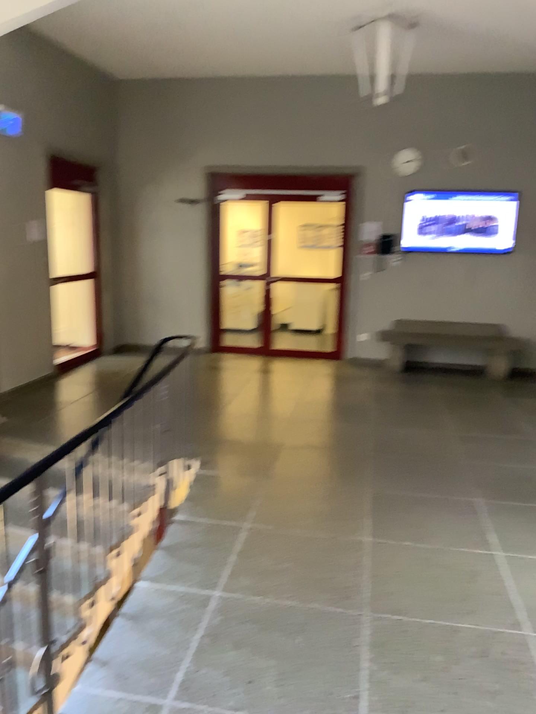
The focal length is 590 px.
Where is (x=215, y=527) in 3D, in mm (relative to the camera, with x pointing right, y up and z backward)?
(-289, -993, -3314)

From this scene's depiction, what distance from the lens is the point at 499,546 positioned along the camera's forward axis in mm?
3176

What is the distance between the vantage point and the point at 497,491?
3.86 metres

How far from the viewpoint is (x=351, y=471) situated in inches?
163

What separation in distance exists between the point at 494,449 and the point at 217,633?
2933 millimetres

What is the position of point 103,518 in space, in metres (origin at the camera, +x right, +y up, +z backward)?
(-1.09, -1.14, -3.97)

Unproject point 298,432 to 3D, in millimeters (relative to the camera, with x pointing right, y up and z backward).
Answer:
(261, -682, -4875)

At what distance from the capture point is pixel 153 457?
4438mm

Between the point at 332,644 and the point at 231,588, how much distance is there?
0.56 metres

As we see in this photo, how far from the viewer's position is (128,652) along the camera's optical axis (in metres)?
2.32

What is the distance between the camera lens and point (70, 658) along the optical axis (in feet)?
6.63

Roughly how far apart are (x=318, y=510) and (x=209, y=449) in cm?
121

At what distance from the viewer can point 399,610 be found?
262 cm

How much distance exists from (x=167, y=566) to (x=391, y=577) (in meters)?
1.09

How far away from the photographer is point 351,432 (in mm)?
4914

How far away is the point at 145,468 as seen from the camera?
4328 millimetres

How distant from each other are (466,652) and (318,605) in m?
0.63
